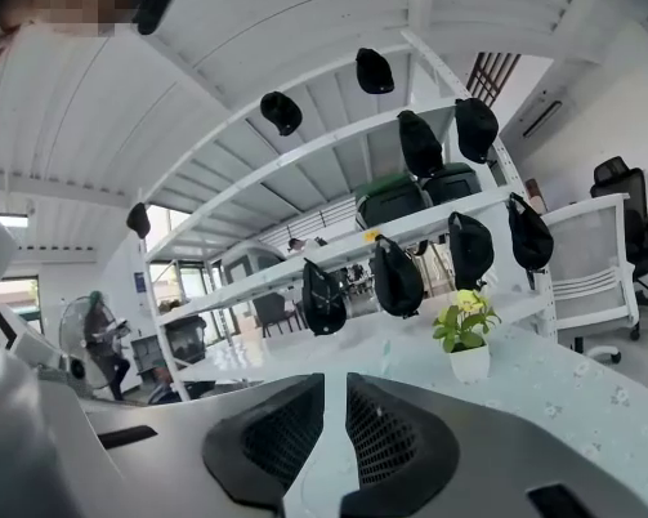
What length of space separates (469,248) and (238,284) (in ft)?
2.832

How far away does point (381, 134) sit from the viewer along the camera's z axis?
768mm

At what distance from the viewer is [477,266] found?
47.8cm

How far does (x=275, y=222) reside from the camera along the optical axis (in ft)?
4.588

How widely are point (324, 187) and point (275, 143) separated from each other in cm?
46.5

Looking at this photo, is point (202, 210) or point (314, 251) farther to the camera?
point (202, 210)

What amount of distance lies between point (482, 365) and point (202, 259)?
1.863 m

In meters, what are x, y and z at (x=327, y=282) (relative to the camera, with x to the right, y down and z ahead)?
(0.013, 0.080, 0.645)

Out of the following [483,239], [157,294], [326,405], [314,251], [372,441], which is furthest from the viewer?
[157,294]

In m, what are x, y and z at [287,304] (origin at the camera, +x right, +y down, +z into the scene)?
(-0.465, 0.581, 2.419)

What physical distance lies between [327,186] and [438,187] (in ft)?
1.990

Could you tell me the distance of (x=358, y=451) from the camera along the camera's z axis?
6.9cm

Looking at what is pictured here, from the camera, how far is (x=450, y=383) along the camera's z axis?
0.884ft

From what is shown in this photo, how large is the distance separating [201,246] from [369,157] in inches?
48.51

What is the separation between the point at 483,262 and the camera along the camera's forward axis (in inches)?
18.49

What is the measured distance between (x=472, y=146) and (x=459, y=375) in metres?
0.722

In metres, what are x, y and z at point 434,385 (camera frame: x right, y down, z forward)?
(0.205, 0.232, 0.282)

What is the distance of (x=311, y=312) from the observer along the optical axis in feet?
2.103

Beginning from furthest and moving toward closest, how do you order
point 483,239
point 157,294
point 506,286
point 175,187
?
1. point 157,294
2. point 175,187
3. point 506,286
4. point 483,239

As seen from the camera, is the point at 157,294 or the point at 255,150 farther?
the point at 157,294

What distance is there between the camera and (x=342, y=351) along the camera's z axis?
67.2 cm

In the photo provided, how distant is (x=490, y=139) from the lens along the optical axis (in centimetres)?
49.6

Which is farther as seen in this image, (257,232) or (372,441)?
(257,232)
